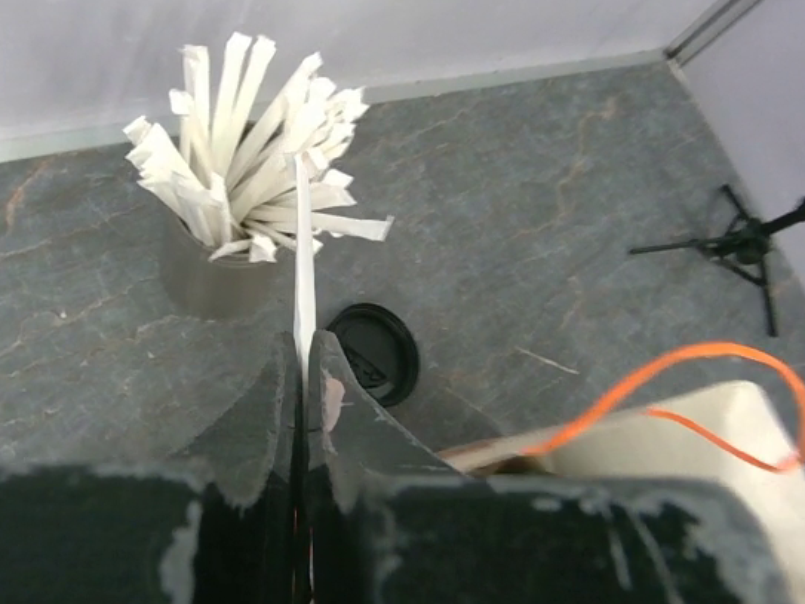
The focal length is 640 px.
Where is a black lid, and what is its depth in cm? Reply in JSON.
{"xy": [374, 336], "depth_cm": 58.4}
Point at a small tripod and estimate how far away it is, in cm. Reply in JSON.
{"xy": [736, 250], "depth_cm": 69.0}
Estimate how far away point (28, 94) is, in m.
0.55
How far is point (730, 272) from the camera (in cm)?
72.9
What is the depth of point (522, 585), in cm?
3.0
